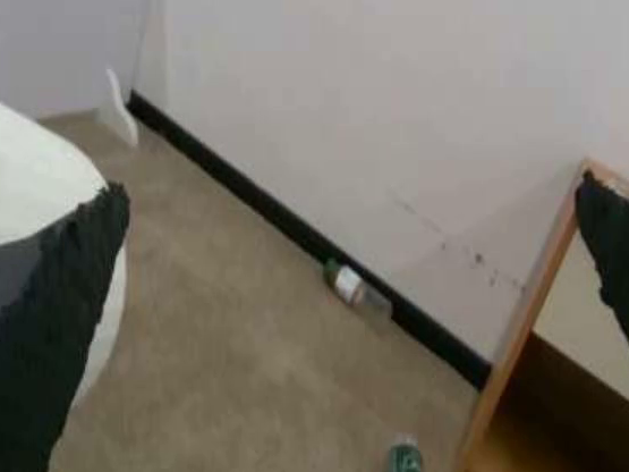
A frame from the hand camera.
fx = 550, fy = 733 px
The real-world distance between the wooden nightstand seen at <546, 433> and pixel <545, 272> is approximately 0.33m.
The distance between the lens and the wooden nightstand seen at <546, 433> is 1.03m.
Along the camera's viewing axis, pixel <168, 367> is 0.92m out.
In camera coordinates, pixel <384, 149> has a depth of 1.22m.
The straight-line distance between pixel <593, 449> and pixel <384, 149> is 0.60m.
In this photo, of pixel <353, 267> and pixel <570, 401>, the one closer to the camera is pixel <570, 401>.
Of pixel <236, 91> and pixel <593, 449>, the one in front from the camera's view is pixel <593, 449>.
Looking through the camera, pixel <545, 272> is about 0.81m away.
